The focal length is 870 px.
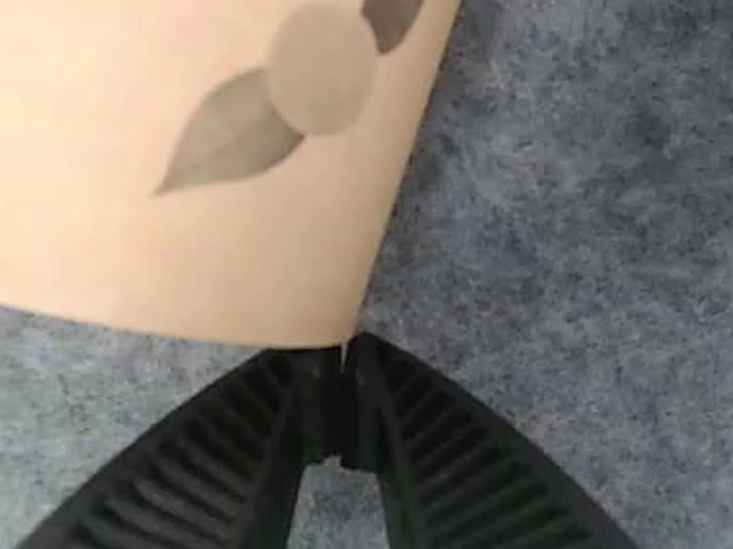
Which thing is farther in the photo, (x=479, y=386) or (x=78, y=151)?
(x=479, y=386)

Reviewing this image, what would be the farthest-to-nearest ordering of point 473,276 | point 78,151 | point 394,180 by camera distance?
point 473,276 → point 394,180 → point 78,151

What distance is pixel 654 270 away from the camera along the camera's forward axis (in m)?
0.14

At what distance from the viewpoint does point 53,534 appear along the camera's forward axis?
8.8cm

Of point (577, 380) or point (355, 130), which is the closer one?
point (355, 130)

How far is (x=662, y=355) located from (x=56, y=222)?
9.7 cm

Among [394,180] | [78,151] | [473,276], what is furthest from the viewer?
[473,276]

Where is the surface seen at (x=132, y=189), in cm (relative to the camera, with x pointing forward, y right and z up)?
(8.7, -2.3, 0.8)

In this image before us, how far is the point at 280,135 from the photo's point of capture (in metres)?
0.09

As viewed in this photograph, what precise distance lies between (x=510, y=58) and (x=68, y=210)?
0.08 meters

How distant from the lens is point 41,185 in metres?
0.09

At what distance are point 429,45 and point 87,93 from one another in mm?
39

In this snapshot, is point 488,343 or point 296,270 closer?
point 296,270

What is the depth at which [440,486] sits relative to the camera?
0.10 meters

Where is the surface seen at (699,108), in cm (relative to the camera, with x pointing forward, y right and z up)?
(14.2, 5.5, 2.7)

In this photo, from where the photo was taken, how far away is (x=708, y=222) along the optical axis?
14.2 cm

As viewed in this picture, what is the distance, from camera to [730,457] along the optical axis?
5.58 inches

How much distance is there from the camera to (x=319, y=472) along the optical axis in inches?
5.40

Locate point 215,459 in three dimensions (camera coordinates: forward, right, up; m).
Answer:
(0.103, -0.017, -0.021)

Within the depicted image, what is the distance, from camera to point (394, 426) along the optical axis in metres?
0.11
